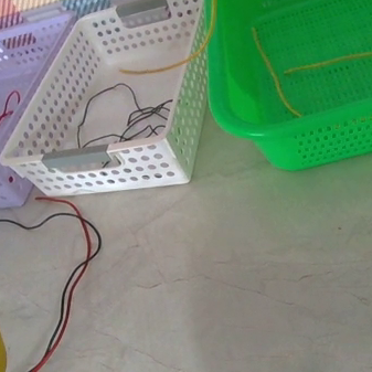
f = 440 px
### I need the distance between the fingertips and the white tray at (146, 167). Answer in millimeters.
Around 370 mm

